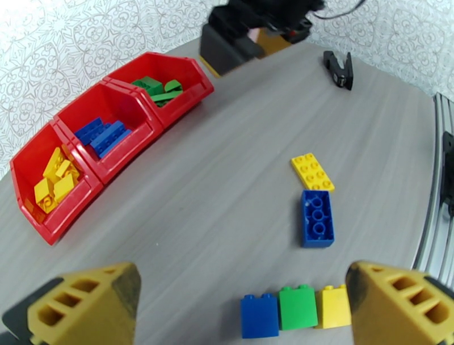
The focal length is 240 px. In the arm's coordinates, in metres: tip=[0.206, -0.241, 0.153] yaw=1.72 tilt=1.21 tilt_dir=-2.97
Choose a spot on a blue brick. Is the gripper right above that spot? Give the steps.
Blue brick: at (316, 218)
Where the gripper would land: (245, 311)
Gap right in the picture ≈ 0.082 m
Gap up in the picture ≈ 0.100 m
Picture right, in the arm's axes = (cos(yaw), sin(yaw)) = (cos(1.72), sin(1.72)) = (-0.149, 0.989)
Picture up, in the arm's axes = (-sin(yaw), cos(yaw)) = (-0.989, -0.149)
Move = gap right * picture right + gap up * picture up = 0.082 * (-0.149, 0.989) + 0.100 * (-0.989, -0.149) = (-0.111, 0.066) m
Goal = tip + move = (0.206, -0.241) + (-0.111, 0.066) = (0.095, -0.175) m
Length of the move = sqrt((-0.111)^2 + 0.066^2) = 0.129 m
Lined up (within 0.02 m)? 0.129 >= 0.02, so no
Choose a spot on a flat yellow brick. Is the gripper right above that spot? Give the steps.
Flat yellow brick: at (312, 172)
Where the gripper would land: (245, 311)
Gap right in the picture ≈ 0.090 m
Gap up in the picture ≈ 0.167 m
Picture right, in the arm's axes = (cos(yaw), sin(yaw)) = (cos(1.72), sin(1.72)) = (-0.149, 0.989)
Picture up, in the arm's axes = (-sin(yaw), cos(yaw)) = (-0.989, -0.149)
Move = gap right * picture right + gap up * picture up = 0.090 * (-0.149, 0.989) + 0.167 * (-0.989, -0.149) = (-0.179, 0.064) m
Goal = tip + move = (0.206, -0.241) + (-0.179, 0.064) = (0.027, -0.177) m
Length of the move = sqrt((-0.179)^2 + 0.064^2) = 0.190 m
Lined up (within 0.02 m)? 0.190 >= 0.02, so no
